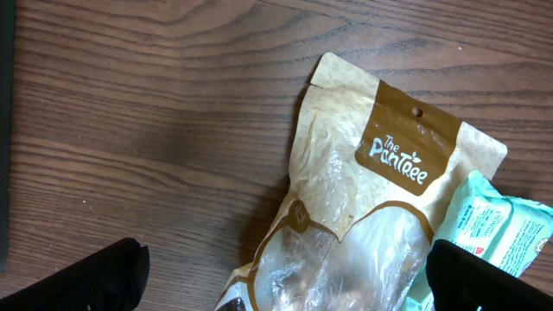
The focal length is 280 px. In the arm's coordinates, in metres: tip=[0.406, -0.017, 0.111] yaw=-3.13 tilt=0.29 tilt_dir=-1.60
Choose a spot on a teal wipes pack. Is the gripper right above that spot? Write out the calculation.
Teal wipes pack: pixel (496, 225)
Going straight down, the gripper lands at: (274, 175)
Offset right in the picture ≈ 0.145 m
Offset up in the picture ≈ -0.025 m
Picture right, in the arm's axes = (cos(yaw), sin(yaw)) = (cos(-3.13), sin(-3.13)) = (-1.000, -0.012)
Picture up, in the arm's axes = (-sin(yaw), cos(yaw)) = (0.012, -1.000)
Move = offset right × picture right + offset up × picture up = 0.145 × (-1.000, -0.012) + (-0.025) × (0.012, -1.000) = (-0.145, 0.023) m
New position = tip + move = (0.406, -0.017) + (-0.145, 0.023) = (0.261, 0.006) m
Distance to move = √((-0.145)² + 0.023²) = 0.147 m
Lined up (within 0.02 m)? 0.147 ≥ 0.02, so no
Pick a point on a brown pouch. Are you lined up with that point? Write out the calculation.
Brown pouch: pixel (386, 154)
Going straight down, the gripper lands at: (274, 175)
Offset right in the picture ≈ 0.073 m
Offset up in the picture ≈ 0.020 m
Picture right, in the arm's axes = (cos(yaw), sin(yaw)) = (cos(-3.13), sin(-3.13)) = (-1.000, -0.012)
Picture up, in the arm's axes = (-sin(yaw), cos(yaw)) = (0.012, -1.000)
Move = offset right × picture right + offset up × picture up = 0.073 × (-1.000, -0.012) + 0.020 × (0.012, -1.000) = (-0.073, -0.021) m
New position = tip + move = (0.406, -0.017) + (-0.073, -0.021) = (0.333, -0.038) m
Distance to move = √((-0.073)² + (-0.021)²) = 0.076 m
Lined up (within 0.02 m)? 0.076 ≥ 0.02, so no
